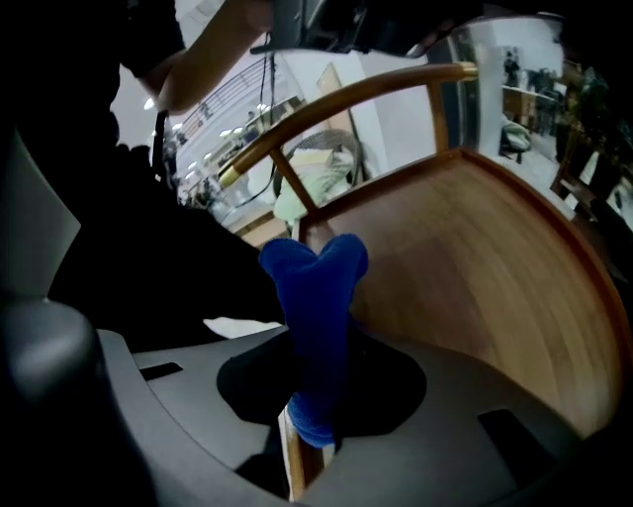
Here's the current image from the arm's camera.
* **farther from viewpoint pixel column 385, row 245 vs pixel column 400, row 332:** Pixel column 385, row 245.
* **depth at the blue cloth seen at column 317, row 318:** 80 millimetres.
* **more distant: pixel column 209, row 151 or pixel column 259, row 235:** Pixel column 209, row 151.
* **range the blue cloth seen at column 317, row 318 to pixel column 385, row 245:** 107 millimetres.
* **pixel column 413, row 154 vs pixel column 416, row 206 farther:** Pixel column 413, row 154.
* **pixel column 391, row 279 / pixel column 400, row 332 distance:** 46 millimetres.
